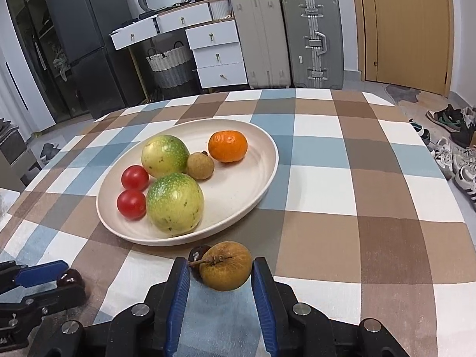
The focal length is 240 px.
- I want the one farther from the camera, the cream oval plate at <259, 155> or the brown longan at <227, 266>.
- Farther: the cream oval plate
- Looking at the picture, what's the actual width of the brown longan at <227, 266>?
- About 2.8 centimetres.
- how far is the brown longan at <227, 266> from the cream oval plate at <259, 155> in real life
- 17.3 centimetres
